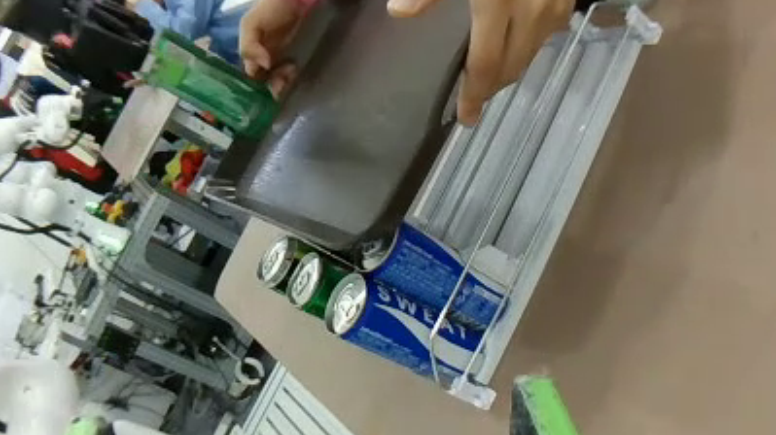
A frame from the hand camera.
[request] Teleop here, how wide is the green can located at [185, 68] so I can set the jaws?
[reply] about 5.0 cm
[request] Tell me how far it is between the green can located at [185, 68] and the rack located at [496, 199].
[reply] about 32.0 cm
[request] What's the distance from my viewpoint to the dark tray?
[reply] about 56.4 cm
